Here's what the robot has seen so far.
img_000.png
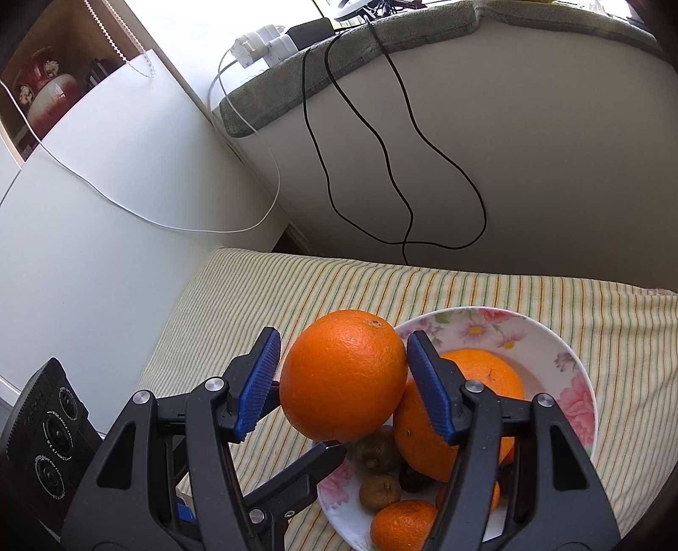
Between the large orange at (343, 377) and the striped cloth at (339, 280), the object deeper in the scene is the striped cloth.
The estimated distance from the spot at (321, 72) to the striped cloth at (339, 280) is 23.5cm.
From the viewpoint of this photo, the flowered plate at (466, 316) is 14.9cm away.
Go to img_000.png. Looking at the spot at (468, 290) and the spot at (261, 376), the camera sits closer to the spot at (261, 376).
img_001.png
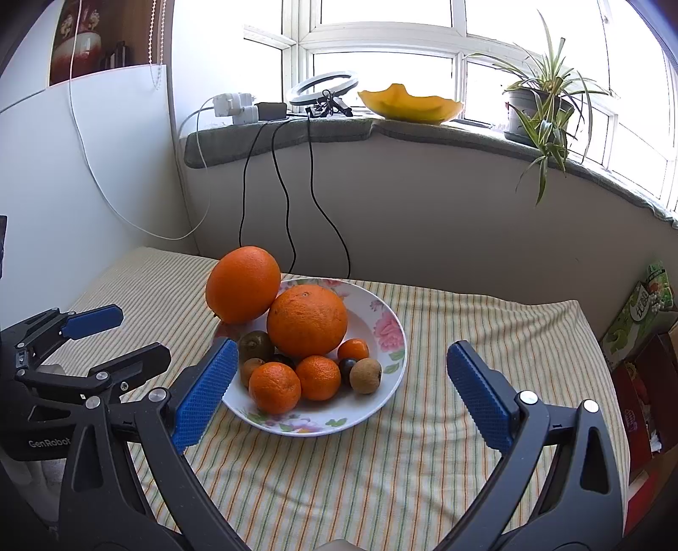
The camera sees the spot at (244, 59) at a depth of 63.2cm.
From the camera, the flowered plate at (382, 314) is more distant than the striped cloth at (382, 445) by 8.2cm.
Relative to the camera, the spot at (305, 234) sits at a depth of 49.4cm.
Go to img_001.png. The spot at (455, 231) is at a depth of 42.3cm.
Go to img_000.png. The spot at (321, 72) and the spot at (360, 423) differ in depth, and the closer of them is the spot at (360, 423).
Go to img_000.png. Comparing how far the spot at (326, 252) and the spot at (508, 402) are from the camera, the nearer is the spot at (508, 402).
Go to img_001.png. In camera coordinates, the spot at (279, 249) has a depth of 51.7cm.
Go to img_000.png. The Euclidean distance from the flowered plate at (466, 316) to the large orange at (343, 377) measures 9.6cm.
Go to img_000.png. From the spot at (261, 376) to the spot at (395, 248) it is 41.0cm.
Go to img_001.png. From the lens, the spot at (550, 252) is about 38.4cm away.
